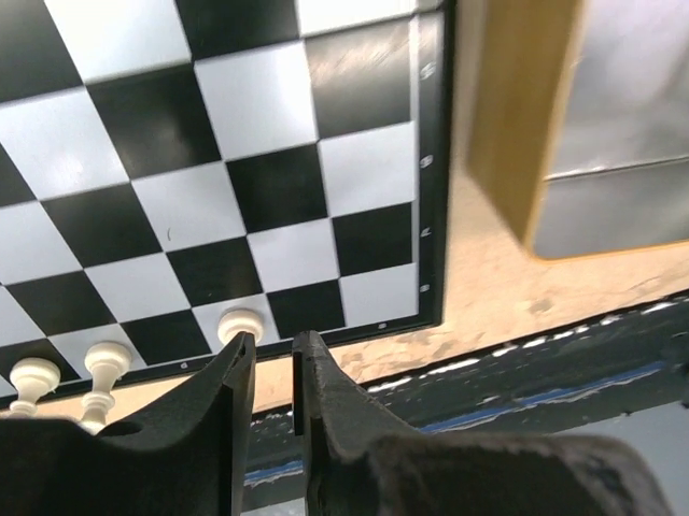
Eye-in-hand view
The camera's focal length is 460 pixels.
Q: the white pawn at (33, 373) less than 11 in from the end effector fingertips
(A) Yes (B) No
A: A
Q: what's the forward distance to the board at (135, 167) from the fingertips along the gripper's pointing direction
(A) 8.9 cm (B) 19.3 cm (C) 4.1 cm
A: C
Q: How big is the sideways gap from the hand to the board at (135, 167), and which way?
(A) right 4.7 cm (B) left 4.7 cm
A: B
